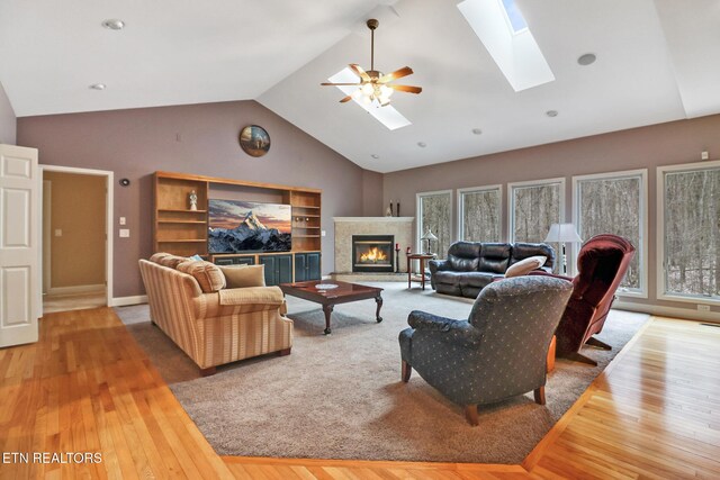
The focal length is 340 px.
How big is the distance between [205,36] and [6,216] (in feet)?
9.11

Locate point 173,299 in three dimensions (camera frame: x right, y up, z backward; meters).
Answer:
(-1.74, -0.56, -3.20)

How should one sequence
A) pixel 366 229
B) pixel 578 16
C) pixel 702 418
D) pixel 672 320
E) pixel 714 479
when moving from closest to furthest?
pixel 714 479, pixel 702 418, pixel 578 16, pixel 672 320, pixel 366 229

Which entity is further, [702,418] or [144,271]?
[144,271]

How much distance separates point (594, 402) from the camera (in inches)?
98.0

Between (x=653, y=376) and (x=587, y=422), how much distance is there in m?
1.27

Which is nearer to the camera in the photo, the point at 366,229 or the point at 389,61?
the point at 389,61

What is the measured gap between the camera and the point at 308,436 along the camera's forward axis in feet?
6.63

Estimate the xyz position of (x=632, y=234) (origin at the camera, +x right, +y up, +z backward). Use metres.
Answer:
(4.37, 0.09, -5.49)

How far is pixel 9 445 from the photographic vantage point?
74.2 inches

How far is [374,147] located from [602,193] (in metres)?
4.55

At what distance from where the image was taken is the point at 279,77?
5770mm

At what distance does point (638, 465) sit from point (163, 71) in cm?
590

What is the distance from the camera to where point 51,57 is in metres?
3.48

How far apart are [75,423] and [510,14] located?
19.7 ft

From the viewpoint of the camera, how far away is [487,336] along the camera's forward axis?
79.1 inches

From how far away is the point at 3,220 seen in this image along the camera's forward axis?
11.3ft

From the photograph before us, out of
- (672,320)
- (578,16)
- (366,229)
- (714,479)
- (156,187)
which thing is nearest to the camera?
(714,479)

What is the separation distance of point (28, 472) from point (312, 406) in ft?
4.83

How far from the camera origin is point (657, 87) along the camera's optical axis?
442 centimetres

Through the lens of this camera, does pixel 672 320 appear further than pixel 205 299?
Yes

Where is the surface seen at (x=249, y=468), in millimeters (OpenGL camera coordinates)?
(-565, -1164, -1749)

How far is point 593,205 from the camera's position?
589cm
